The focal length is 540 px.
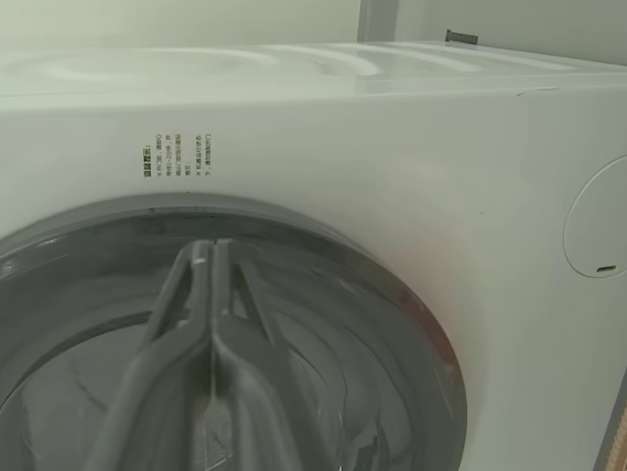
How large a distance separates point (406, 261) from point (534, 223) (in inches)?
4.61

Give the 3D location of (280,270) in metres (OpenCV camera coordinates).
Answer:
(-0.025, 0.026, 0.402)

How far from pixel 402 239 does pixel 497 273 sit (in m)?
0.10

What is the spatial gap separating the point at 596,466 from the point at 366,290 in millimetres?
398

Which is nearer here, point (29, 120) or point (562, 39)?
point (29, 120)

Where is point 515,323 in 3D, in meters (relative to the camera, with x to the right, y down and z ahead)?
(0.178, 0.080, 0.520)

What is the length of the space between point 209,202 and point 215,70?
0.572ft

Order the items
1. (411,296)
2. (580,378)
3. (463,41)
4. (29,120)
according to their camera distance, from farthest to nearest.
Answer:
(463,41) > (580,378) > (411,296) > (29,120)

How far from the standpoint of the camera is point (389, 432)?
0.49 meters

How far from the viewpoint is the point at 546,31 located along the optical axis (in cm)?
72.4

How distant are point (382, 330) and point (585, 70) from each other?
32.0 centimetres

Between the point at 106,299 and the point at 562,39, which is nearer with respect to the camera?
the point at 106,299

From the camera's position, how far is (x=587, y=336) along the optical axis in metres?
0.55

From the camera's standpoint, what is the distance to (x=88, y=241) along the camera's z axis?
0.35 metres

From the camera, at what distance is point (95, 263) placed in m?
0.36

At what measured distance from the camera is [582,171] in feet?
1.59

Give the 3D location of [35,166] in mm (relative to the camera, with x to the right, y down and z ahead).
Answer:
(-188, -47, 350)

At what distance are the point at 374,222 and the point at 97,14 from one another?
0.71m

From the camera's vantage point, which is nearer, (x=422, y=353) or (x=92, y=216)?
(x=92, y=216)

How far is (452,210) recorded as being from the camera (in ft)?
1.51

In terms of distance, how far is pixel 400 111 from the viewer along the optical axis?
419 millimetres

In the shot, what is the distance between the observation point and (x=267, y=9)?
978 mm

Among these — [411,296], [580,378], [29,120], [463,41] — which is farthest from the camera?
[463,41]
